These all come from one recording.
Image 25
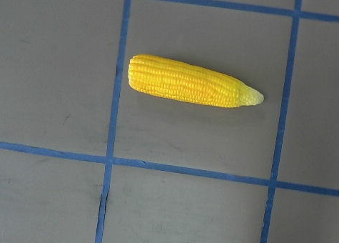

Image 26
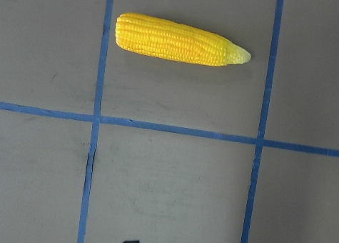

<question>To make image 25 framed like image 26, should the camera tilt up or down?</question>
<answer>down</answer>
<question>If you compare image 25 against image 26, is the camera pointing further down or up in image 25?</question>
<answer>up</answer>
